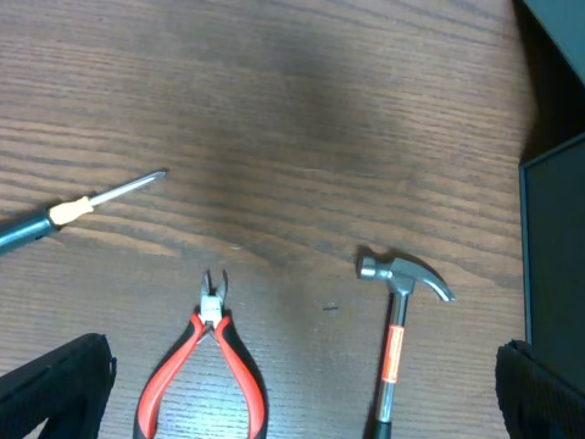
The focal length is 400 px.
> What lateral and vertical jog brings the TCP onto the line toward the pliers at pixel (238, 367)?
a. 4.1 cm to the right, 11.6 cm up b. 4.1 cm to the right, 11.6 cm down c. 4.1 cm to the left, 11.6 cm up d. 4.1 cm to the left, 11.6 cm down
d
> Please estimate how far the hammer at pixel (397, 320) lies ahead of the gripper tips along its pointing axis.
a. 3.2 cm b. 13.4 cm c. 1.6 cm d. 6.6 cm
b
> how much further does the gripper need to advance to be level with the dark teal handle at pixel (29, 226)
a. 14.5 cm b. 72.4 cm c. 42.4 cm d. 24.8 cm
a
> Which way to the hammer at pixel (397, 320) from the tool tip, left or right?
a. right b. left
a
> Should the hand be moved left or right to match up with the dark teal handle at pixel (29, 226)?
a. left b. right
a
